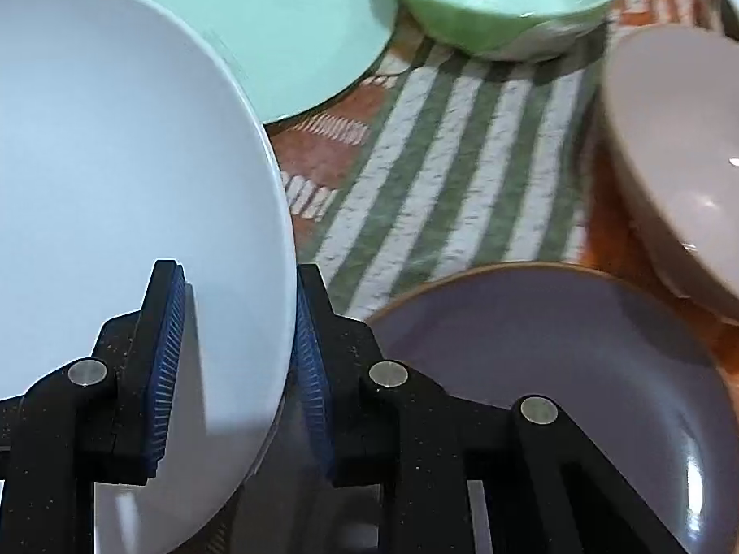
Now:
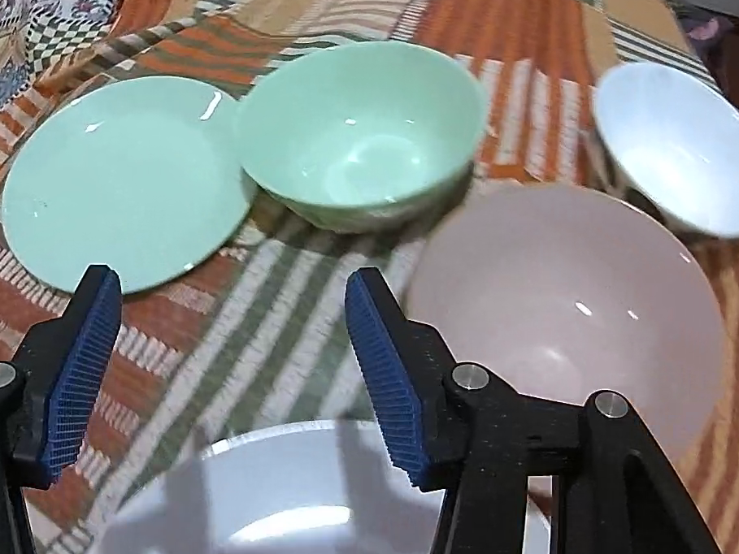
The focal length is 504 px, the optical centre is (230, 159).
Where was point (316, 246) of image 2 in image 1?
[473, 73]
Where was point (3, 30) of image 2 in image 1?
out of view
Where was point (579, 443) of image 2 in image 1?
on the gripper
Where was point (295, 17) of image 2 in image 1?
out of view
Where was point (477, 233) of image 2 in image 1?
[643, 60]
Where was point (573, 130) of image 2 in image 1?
out of view
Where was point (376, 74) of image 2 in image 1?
out of view
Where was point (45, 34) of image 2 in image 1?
out of view
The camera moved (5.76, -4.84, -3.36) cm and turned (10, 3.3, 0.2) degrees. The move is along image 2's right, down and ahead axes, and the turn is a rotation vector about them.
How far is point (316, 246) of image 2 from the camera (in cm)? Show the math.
Match in image 1: (473, 73)
Lens distortion: too large to triangulate
Depth by eye ≈ 26.3 cm
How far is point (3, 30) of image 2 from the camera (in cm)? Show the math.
Match in image 1: out of view, so can't triangulate
Depth by eye ≈ 64.2 cm
